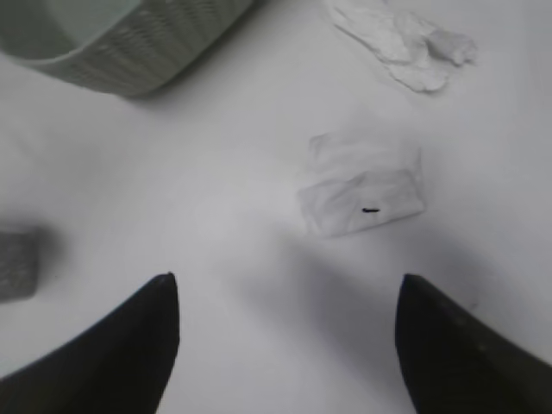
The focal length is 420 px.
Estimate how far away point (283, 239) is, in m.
0.233
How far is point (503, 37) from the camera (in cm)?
24.1
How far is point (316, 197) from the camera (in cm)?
23.4
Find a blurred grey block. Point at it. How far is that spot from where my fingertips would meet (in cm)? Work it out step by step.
Where the fingertips would meet: at (286, 309), depth ~ 12.0 cm
Blurred grey block: at (16, 263), depth ~ 22.9 cm
Ahead = object depth - fingertip depth = 22.9 - 12.0 = 10.9 cm
Right of the fingertips ~ -14.3 cm
Down from the fingertips ~ 0.4 cm
Total distance = sqrt(ahead**2 + right**2 + down**2) = sqrt(10.9**2 + (-14.3)**2 + 0.4**2) = 18.0 cm
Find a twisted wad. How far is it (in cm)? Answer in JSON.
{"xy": [404, 44], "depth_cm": 24.0}
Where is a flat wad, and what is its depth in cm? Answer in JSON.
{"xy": [362, 185], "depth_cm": 23.4}
